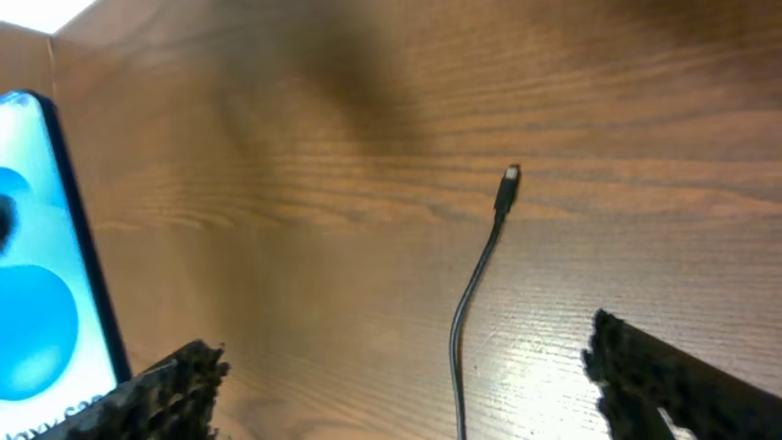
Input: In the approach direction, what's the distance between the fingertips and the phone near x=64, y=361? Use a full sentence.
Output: For the fingertips to be even with the phone near x=64, y=361, the arm must advance 4.8cm.
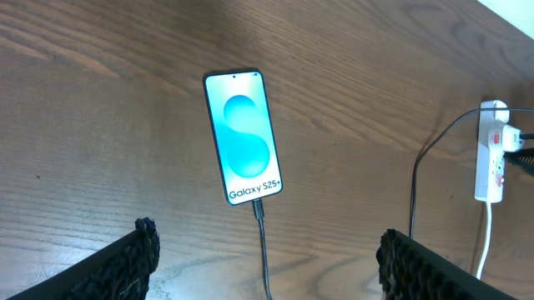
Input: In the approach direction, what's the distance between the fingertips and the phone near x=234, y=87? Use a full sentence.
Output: For the fingertips to be even with the phone near x=234, y=87, the arm must advance 25.4cm.
